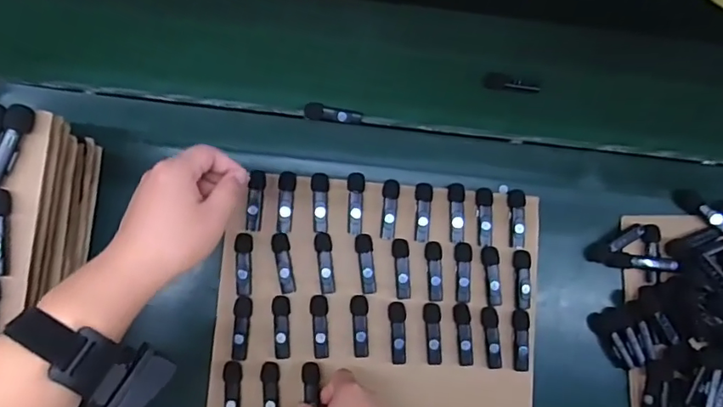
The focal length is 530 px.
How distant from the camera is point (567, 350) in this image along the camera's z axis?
59.7cm

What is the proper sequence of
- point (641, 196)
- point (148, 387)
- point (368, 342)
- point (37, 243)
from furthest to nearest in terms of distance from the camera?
point (641, 196) → point (368, 342) → point (37, 243) → point (148, 387)

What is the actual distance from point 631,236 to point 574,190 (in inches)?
3.19

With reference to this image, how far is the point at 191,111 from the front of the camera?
23.09 inches

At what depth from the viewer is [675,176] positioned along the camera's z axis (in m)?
0.639

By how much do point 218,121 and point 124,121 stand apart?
100mm

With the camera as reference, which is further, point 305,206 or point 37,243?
point 305,206

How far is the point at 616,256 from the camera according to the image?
605mm

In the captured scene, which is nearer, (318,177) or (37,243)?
(37,243)

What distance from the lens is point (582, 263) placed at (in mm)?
613

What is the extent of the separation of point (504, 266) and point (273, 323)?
0.853ft

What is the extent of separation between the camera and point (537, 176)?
63.4 cm

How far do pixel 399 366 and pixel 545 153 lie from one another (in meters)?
0.305

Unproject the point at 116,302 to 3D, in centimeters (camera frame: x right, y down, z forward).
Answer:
(-15.7, 6.4, 33.6)

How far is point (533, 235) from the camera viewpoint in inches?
23.65

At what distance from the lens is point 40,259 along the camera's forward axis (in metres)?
0.426

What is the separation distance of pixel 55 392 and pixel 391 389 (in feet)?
1.111

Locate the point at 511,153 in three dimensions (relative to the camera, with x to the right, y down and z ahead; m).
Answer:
(0.180, -0.060, 0.631)

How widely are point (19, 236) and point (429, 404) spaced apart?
419 mm

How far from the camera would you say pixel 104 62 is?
0.685 metres

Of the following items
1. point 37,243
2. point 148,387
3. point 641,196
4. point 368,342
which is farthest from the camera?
point 641,196

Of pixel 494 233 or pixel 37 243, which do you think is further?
pixel 494 233

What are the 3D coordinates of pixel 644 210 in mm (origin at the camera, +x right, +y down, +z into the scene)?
(342, 8, 639)
